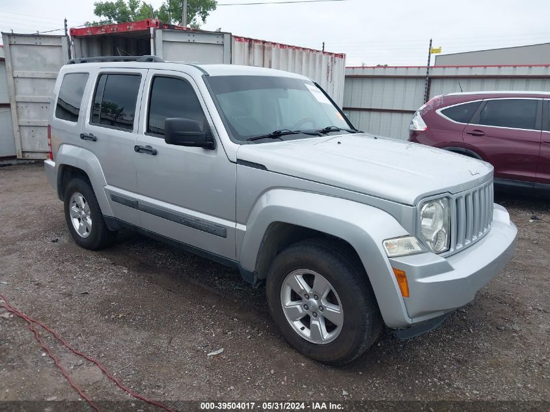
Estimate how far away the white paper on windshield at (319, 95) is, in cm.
455.5
